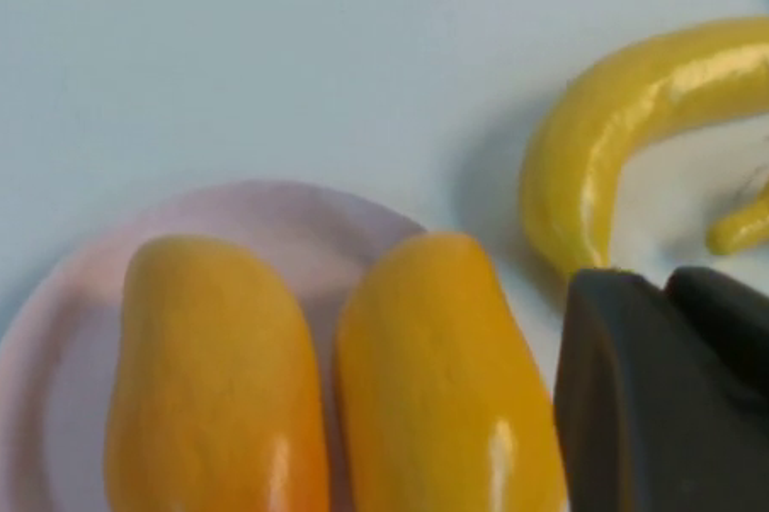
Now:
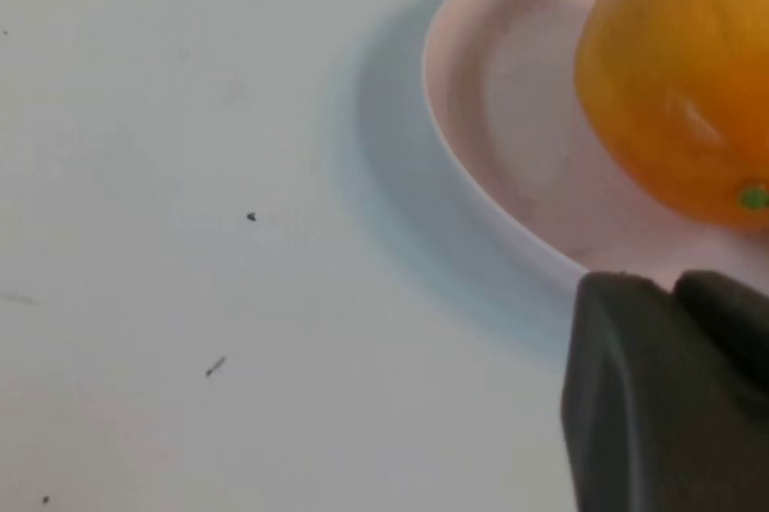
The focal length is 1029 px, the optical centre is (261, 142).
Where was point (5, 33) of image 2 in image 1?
out of view
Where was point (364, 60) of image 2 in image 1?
out of view
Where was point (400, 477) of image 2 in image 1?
out of view
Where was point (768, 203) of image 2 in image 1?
out of view
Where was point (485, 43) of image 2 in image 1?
[40, 389]
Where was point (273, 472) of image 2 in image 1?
out of view
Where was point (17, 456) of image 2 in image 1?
out of view
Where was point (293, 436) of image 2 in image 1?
out of view
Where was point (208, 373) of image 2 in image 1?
out of view
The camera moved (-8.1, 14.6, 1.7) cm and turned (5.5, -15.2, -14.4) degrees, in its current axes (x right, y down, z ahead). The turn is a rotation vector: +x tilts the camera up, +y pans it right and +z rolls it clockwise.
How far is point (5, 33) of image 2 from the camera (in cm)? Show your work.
In image 1: out of view, so can't triangulate
Estimated depth ≈ 36.1 cm
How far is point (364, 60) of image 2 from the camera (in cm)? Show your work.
In image 1: out of view, so can't triangulate
Estimated depth ≈ 35.0 cm
